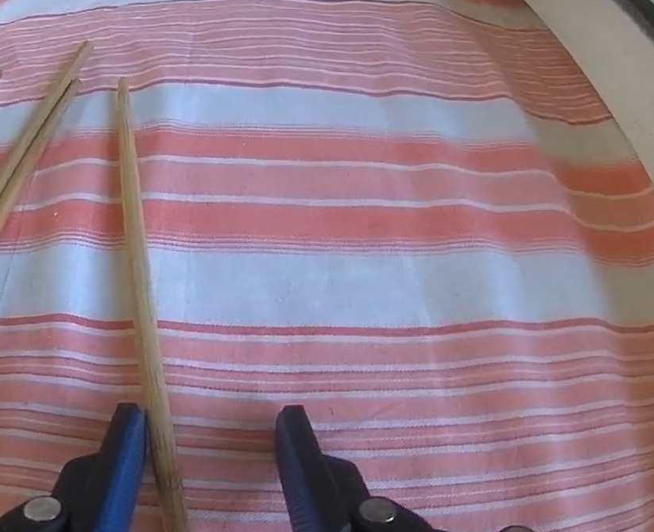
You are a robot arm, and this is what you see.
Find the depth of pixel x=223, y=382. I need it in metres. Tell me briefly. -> Pixel x=223, y=382 appears at a camera distance of 0.127 metres.
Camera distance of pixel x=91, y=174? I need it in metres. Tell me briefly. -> From the viewpoint of this photo, pixel x=91, y=174 is 0.157 metres away.
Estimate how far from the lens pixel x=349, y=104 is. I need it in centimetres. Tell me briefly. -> From where the picture was taken, pixel x=349, y=104 is about 19.1 centimetres away.
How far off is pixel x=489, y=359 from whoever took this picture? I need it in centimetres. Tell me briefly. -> Seen from the camera, pixel x=489, y=359 lies at a depth of 13.9 centimetres.
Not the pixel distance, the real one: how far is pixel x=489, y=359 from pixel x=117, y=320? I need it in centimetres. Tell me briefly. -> Pixel x=489, y=359 and pixel x=117, y=320 are 11.1 centimetres apart.
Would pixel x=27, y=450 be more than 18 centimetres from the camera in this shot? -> No
